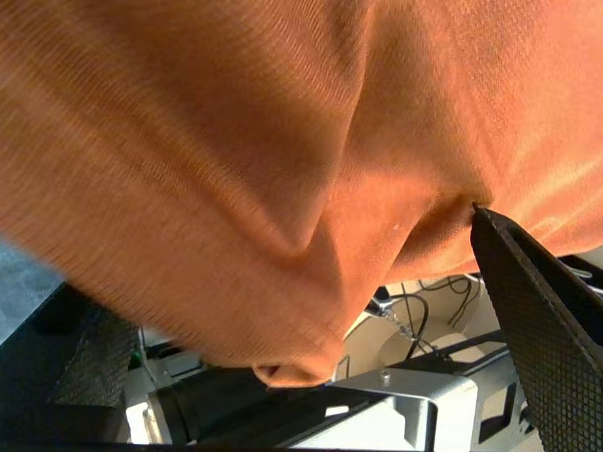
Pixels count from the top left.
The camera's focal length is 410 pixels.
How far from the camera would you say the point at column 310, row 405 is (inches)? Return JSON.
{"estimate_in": 13.7}
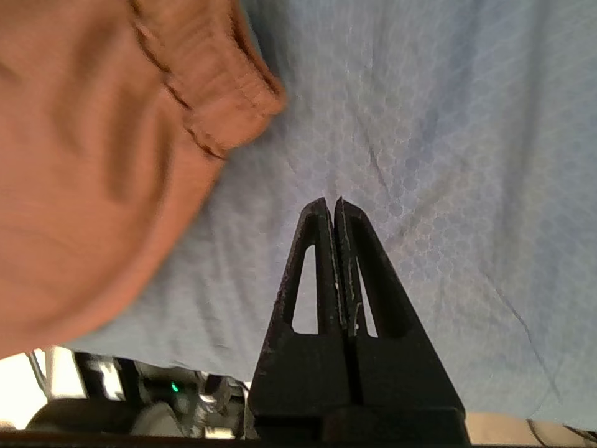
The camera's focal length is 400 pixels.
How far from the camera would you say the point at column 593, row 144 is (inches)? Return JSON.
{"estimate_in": 6.7}
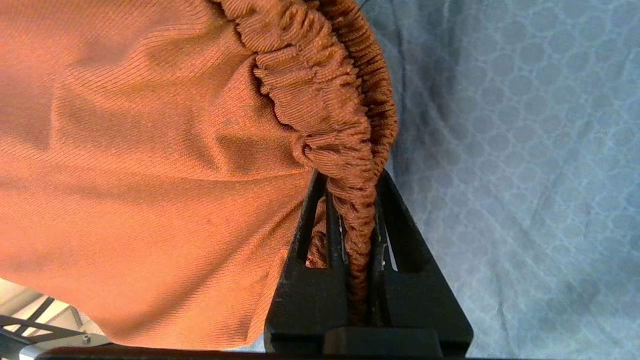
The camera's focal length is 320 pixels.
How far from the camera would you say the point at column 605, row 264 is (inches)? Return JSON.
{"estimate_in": 4.4}
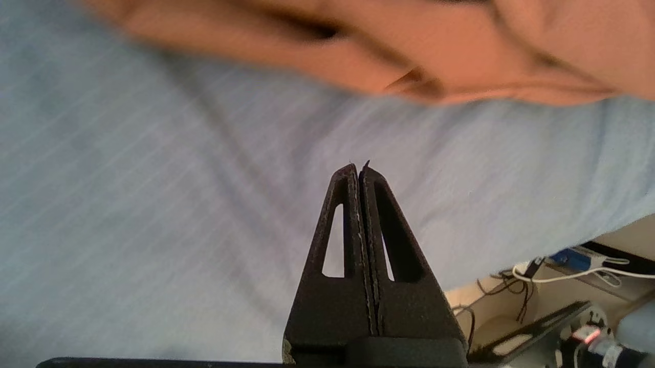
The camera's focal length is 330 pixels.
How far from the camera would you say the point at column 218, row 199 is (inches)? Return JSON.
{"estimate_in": 6.9}
